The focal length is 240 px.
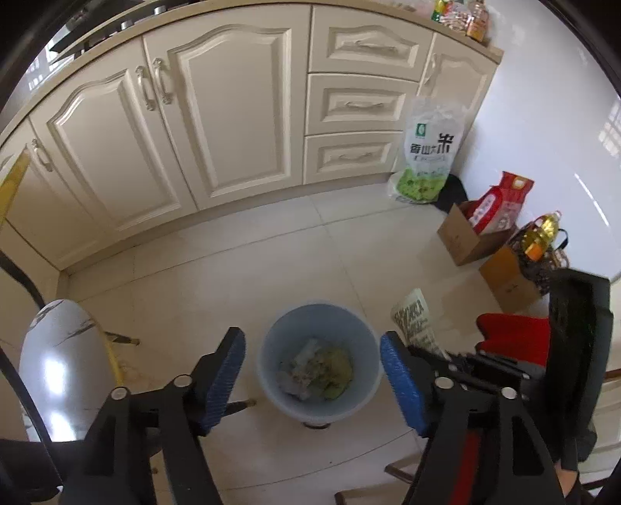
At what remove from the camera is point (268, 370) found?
488 mm

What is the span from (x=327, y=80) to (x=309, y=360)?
77.2 centimetres

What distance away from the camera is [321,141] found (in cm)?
71.8

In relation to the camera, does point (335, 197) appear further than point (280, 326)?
Yes

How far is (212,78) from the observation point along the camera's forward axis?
411mm

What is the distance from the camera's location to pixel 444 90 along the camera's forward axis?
0.60 meters

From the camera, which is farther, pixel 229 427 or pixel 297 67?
pixel 229 427

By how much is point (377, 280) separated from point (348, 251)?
143 millimetres

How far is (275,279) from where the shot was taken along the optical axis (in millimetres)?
782

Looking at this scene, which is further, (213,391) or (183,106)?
(183,106)

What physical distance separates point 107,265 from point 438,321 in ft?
4.24

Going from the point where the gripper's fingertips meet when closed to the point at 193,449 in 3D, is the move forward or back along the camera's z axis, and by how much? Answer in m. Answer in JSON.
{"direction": "back", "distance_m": 0.083}

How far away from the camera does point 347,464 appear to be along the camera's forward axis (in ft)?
1.75

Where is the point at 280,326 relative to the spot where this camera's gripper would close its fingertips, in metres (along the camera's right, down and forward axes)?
(-0.071, 0.077, 0.385)

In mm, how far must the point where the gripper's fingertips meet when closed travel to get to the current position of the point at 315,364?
545

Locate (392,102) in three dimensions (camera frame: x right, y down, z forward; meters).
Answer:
(0.259, -0.564, 0.633)

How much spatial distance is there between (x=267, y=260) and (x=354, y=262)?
294 mm

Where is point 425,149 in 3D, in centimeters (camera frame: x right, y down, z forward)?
(39.7, -44.3, 73.1)

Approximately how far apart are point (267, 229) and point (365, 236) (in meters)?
0.36

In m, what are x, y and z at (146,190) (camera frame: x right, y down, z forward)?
(-0.527, -0.263, 0.608)

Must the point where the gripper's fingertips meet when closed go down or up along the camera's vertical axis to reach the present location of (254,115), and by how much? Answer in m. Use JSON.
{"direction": "up", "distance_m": 0.469}

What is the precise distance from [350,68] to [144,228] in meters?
0.85

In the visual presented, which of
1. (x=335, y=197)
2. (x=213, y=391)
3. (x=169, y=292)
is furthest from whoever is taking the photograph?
(x=335, y=197)

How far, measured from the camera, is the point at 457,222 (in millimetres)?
798

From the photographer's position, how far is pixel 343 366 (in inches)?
24.97

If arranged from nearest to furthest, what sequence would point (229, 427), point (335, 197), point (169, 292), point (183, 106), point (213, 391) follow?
point (213, 391) → point (183, 106) → point (229, 427) → point (169, 292) → point (335, 197)

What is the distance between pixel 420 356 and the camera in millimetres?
168
